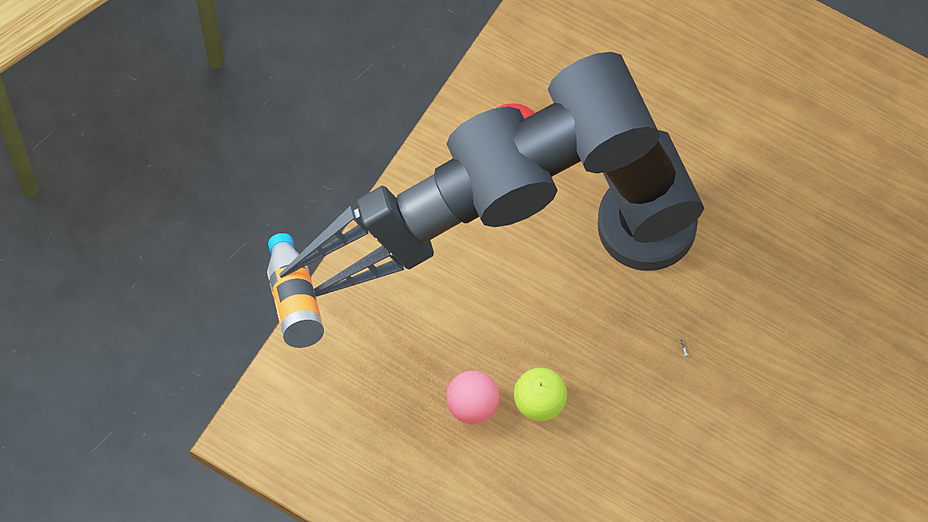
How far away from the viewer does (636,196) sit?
3587 millimetres

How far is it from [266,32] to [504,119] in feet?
5.19

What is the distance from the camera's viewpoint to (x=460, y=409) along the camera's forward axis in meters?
3.62

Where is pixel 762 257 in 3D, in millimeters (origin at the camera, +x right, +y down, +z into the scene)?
(382, -4, 3760)

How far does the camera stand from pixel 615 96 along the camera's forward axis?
3.37 meters

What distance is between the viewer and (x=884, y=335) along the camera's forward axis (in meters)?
3.71

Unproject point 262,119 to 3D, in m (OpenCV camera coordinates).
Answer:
(-0.334, -0.234, 4.864)

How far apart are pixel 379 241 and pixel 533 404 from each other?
325mm

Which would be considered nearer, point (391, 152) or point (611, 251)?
point (611, 251)

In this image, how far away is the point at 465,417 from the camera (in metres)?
3.63

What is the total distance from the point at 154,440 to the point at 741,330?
1261 mm

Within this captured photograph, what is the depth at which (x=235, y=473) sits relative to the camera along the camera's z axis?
3.65m

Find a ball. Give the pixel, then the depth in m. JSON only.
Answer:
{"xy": [473, 397], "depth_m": 3.618}

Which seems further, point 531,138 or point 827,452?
point 827,452

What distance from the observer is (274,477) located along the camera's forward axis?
364.6 centimetres

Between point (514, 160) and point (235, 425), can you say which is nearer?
point (514, 160)

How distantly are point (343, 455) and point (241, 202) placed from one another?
1.22 meters

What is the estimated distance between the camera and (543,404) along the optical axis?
3.62 m
